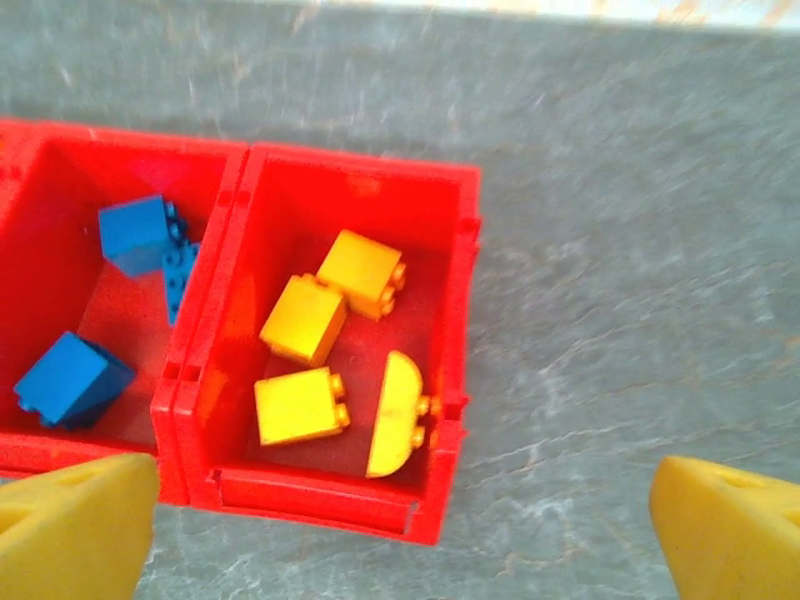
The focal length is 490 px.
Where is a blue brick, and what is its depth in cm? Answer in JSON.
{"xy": [143, 228], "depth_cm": 28.7}
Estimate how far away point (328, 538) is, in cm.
25.8
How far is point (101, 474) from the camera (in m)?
0.08
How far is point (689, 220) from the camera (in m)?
0.33
